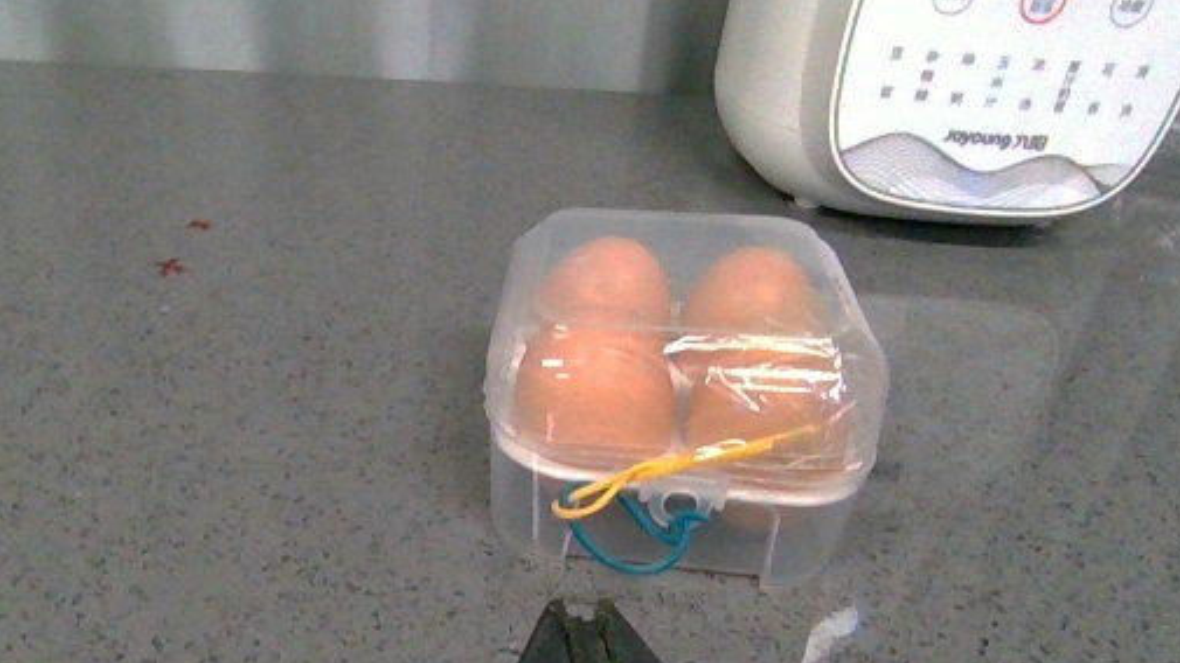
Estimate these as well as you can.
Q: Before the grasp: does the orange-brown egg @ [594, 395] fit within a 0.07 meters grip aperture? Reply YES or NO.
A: YES
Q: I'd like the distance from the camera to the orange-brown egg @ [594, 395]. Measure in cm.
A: The camera sees the orange-brown egg @ [594, 395] at a depth of 22.5 centimeters.
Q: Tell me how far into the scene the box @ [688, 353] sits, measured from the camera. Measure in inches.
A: In camera coordinates, the box @ [688, 353] has a depth of 9.3 inches.
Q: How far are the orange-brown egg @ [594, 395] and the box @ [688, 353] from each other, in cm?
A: Measured in 3D, the distance from the orange-brown egg @ [594, 395] to the box @ [688, 353] is 3.0 centimeters.
